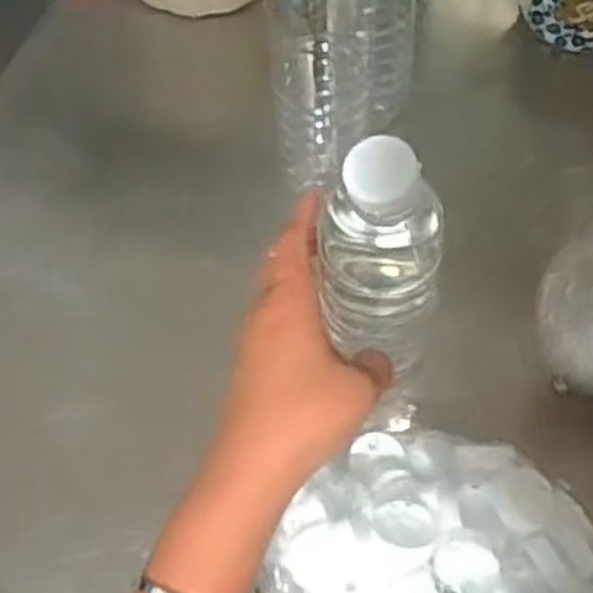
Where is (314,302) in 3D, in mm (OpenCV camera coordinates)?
(9, 2, 420)

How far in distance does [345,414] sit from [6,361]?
0.850 feet

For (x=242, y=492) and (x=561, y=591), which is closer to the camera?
(x=242, y=492)

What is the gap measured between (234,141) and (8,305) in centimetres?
23.0

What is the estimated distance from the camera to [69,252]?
1.972 feet

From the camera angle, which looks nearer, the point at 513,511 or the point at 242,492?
the point at 242,492

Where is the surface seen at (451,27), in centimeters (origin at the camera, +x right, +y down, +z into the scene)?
(13.3, -23.0, 75.5)

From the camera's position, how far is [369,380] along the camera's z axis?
0.41 metres

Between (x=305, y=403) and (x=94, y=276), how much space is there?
10.25 inches

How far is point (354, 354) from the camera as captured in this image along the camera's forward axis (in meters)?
0.41

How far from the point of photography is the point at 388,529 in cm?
44.6

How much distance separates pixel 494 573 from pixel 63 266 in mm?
328

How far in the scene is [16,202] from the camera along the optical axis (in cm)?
59.7

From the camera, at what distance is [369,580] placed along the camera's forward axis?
433 mm

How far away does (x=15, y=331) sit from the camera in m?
0.57

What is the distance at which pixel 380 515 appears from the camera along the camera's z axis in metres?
0.46

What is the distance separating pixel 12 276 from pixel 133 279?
8.0 centimetres

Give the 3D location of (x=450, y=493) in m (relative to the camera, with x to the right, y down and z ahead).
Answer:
(0.077, 0.098, 0.459)

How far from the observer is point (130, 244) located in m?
0.63

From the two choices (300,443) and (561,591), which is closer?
(300,443)
